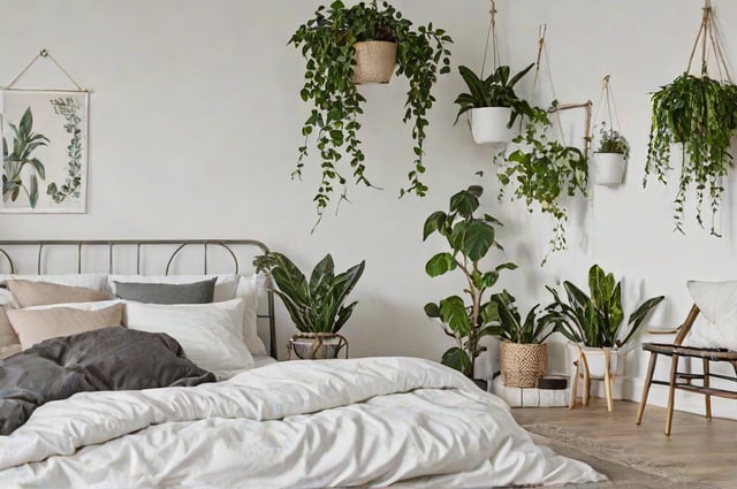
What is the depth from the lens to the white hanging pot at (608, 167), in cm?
596.5
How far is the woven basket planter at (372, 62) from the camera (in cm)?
594.1
